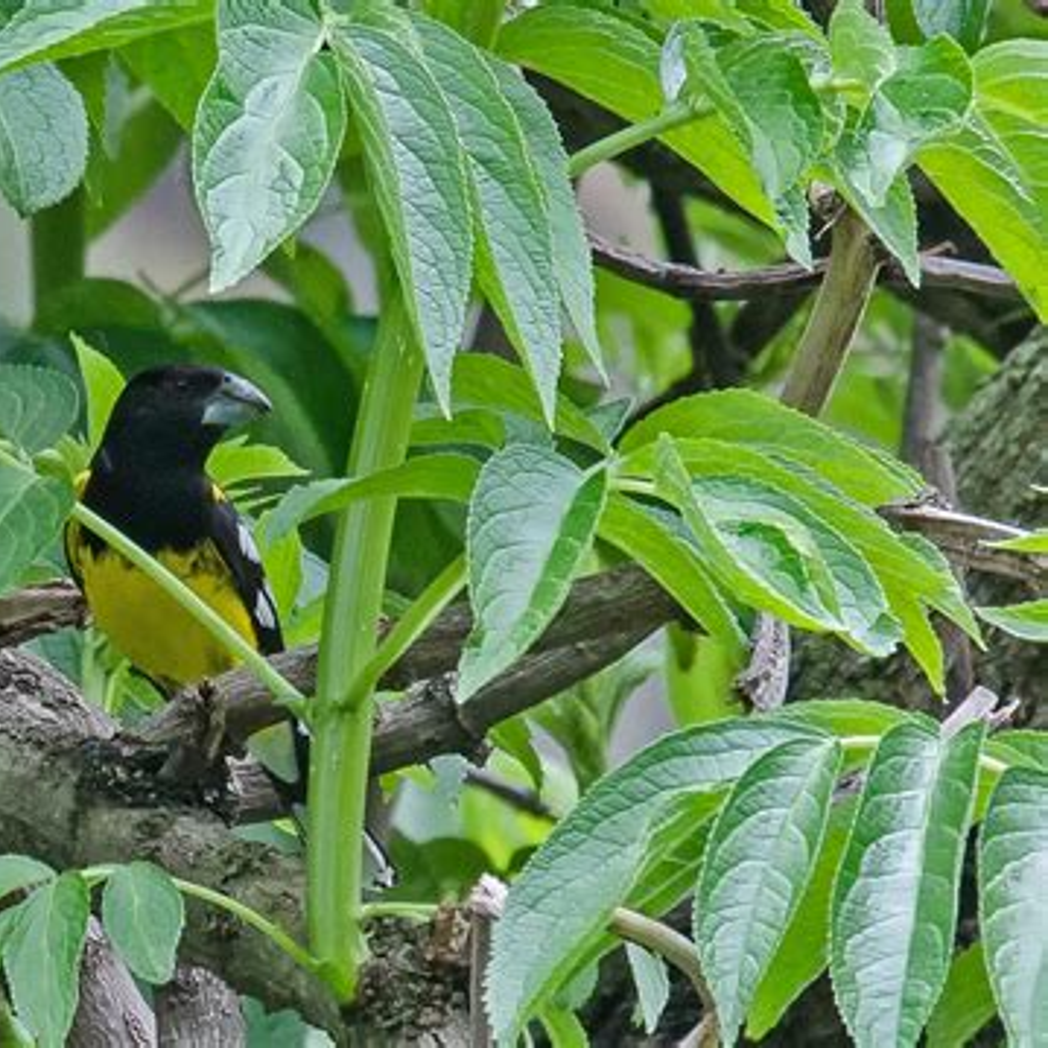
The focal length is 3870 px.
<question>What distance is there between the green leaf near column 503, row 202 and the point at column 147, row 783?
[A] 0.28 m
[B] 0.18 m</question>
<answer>A</answer>
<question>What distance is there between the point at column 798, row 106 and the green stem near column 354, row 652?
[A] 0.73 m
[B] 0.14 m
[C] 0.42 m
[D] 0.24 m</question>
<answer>D</answer>
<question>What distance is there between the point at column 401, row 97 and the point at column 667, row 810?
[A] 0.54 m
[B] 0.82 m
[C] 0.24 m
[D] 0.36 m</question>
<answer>C</answer>
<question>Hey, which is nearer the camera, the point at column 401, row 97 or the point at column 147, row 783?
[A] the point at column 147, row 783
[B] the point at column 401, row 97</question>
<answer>B</answer>
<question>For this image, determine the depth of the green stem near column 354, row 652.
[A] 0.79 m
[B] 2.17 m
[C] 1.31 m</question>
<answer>C</answer>
